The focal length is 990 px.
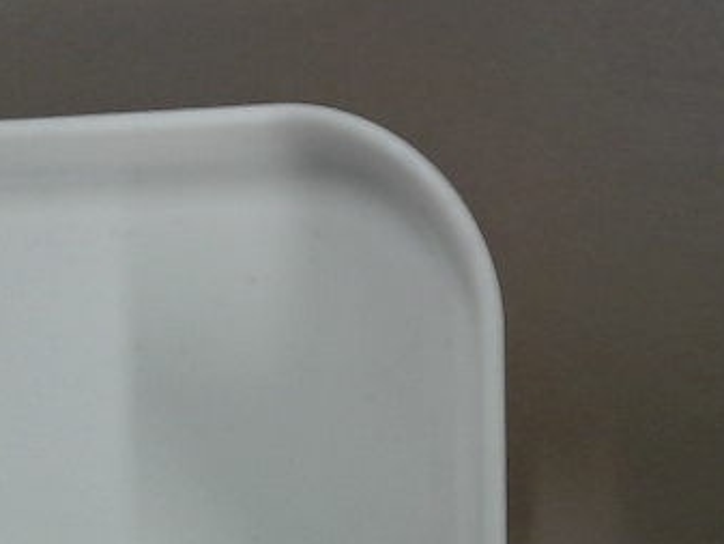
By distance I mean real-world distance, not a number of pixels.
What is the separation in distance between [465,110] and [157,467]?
100 mm

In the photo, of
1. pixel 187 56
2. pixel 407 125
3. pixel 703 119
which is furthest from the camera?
pixel 187 56

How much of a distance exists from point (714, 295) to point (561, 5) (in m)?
0.07

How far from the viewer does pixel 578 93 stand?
206 mm

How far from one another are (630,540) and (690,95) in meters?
0.09

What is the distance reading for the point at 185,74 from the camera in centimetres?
24.2

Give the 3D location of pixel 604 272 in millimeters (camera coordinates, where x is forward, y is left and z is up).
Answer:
(205, -51, 0)

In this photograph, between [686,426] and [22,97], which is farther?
[22,97]

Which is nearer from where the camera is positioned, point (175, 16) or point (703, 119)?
point (703, 119)

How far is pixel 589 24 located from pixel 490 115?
28 mm

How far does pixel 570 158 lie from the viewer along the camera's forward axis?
0.679ft

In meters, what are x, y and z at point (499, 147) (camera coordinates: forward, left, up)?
(0.213, -0.030, 0.027)

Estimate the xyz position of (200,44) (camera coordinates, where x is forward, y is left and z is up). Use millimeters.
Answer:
(240, 39, 55)

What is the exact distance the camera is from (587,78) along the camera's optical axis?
0.20m

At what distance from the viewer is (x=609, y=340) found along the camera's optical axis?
20.5 cm

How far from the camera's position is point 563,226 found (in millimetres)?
208

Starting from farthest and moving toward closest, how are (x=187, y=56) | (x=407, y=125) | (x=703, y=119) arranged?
1. (x=187, y=56)
2. (x=407, y=125)
3. (x=703, y=119)

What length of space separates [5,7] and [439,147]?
4.94 inches

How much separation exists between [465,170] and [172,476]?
90 millimetres

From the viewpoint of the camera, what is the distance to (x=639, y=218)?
0.662 feet

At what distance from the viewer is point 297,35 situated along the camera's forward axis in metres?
0.23

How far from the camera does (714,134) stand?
19.6cm

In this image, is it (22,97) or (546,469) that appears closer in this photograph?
(546,469)
